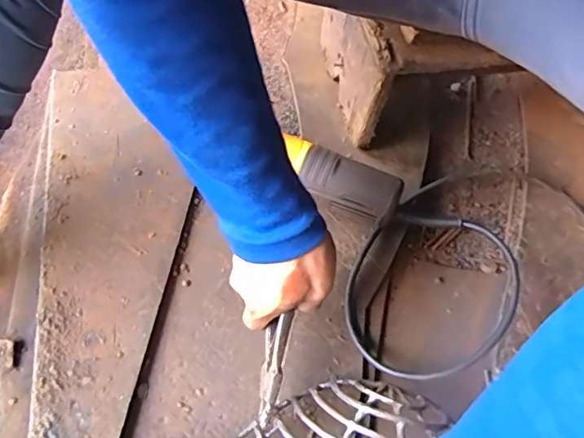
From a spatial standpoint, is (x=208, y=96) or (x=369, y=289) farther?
(x=369, y=289)

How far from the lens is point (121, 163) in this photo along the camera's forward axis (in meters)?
0.551

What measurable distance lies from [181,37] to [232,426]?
0.327 m

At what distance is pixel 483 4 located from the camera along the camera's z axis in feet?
1.191

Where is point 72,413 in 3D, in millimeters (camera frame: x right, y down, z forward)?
(-186, 165, 416)

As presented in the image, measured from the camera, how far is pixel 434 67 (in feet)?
1.604

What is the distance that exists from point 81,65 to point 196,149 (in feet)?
1.382

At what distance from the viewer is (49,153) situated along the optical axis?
551 millimetres

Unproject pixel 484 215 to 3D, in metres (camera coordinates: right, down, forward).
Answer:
(0.221, -0.004, 0.596)

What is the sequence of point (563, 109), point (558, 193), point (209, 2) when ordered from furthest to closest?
point (563, 109), point (558, 193), point (209, 2)

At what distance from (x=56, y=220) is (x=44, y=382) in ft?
0.542

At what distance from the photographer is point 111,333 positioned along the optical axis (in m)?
0.456

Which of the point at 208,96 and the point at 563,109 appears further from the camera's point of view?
the point at 563,109

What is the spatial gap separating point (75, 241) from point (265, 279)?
0.228 metres

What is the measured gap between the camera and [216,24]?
27.6cm

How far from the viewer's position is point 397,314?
1.685 ft

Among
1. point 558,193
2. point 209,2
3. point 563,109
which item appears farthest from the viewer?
point 563,109

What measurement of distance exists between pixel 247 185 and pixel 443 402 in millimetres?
290

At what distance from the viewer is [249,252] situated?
1.250 ft

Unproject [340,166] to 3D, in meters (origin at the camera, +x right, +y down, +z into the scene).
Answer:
(0.048, -0.053, 0.508)

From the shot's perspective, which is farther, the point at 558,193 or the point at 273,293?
the point at 558,193

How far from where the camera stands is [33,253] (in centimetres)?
50.5
